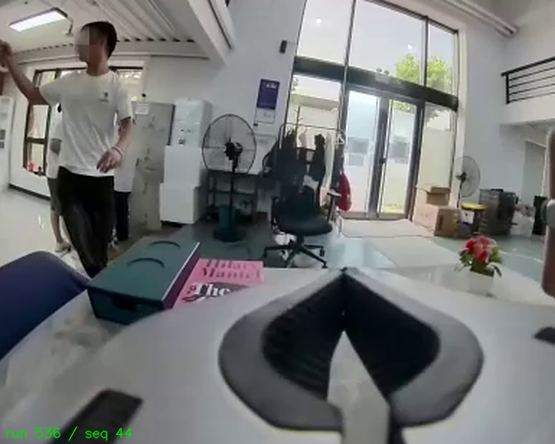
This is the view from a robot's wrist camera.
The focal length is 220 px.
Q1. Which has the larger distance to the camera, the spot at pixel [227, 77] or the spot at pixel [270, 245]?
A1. the spot at pixel [227, 77]

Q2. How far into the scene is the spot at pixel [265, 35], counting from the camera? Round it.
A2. approx. 2.7 metres

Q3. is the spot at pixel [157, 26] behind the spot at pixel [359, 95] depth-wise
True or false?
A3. false

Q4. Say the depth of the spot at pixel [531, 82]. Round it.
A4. approx. 1.8 metres

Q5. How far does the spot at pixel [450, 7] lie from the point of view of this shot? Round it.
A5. approx. 2.1 metres

